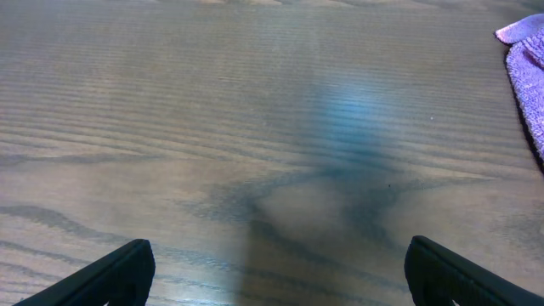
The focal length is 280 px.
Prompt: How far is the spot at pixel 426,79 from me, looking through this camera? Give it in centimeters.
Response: 23.9 centimeters

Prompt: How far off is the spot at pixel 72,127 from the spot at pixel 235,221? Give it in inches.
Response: 6.6 inches

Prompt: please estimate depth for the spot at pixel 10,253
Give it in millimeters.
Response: 195 millimeters

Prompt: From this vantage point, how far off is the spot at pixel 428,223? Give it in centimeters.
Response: 19.1 centimeters

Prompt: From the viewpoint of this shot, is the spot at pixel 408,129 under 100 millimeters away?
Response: No

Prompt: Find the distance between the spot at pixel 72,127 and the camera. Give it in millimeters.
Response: 236 millimeters

